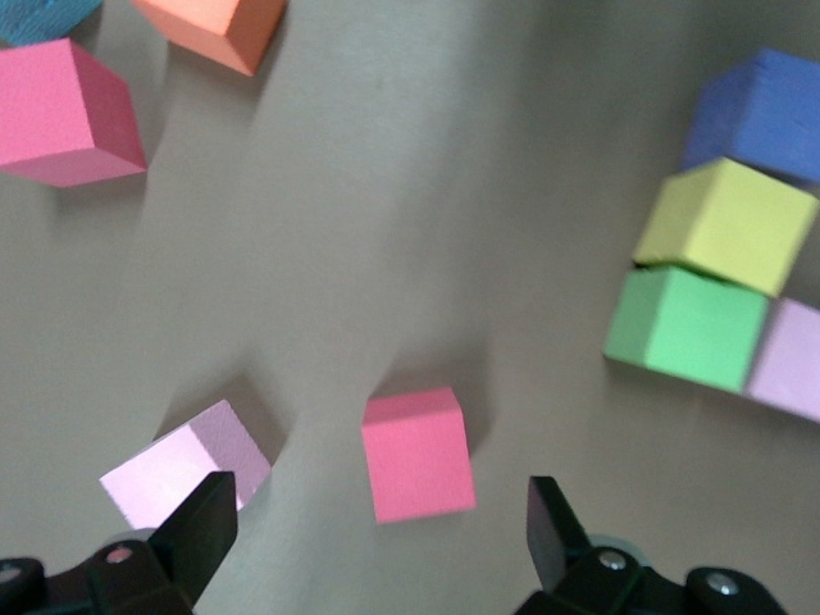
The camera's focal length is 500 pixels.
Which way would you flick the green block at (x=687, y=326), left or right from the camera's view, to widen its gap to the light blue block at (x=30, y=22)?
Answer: Right.
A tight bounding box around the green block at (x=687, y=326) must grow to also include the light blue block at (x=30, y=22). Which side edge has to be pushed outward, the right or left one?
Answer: Left.
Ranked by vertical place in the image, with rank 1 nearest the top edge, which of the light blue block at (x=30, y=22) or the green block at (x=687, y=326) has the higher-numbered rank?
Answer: The green block.
